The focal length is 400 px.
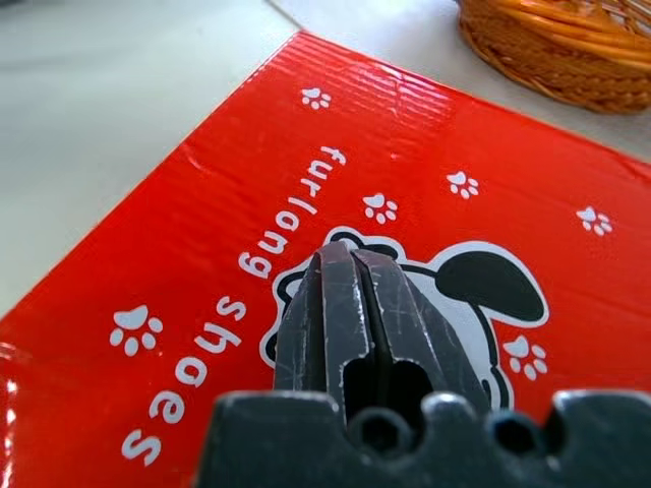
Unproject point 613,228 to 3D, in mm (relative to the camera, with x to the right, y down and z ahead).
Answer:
(105, -7, 142)

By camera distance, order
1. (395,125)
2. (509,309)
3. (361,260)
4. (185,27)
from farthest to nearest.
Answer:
(185,27) → (395,125) → (509,309) → (361,260)

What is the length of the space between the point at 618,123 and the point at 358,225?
0.851ft

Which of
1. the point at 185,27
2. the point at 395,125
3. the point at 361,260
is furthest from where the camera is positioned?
the point at 185,27

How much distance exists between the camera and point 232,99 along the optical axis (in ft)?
0.549

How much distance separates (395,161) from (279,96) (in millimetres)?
57

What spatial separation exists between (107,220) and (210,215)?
0.032 meters

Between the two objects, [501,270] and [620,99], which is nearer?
[501,270]

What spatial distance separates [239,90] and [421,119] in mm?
79

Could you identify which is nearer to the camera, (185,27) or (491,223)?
(491,223)

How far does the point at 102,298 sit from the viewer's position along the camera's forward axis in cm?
11.1

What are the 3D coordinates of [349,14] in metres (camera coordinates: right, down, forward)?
(0.021, -0.177, 0.304)

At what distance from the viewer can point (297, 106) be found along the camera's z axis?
0.163 meters

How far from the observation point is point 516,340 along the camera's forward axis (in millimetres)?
112

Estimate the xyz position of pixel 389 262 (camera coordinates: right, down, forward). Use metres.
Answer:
(0.014, 0.003, 0.082)

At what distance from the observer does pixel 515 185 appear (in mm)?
150

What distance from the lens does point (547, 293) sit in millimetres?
123

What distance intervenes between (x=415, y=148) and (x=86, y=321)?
0.125m

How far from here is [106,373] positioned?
102 mm

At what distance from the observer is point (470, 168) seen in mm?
153

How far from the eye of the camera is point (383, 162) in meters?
0.148

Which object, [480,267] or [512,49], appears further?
[512,49]

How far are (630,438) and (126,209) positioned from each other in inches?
5.22
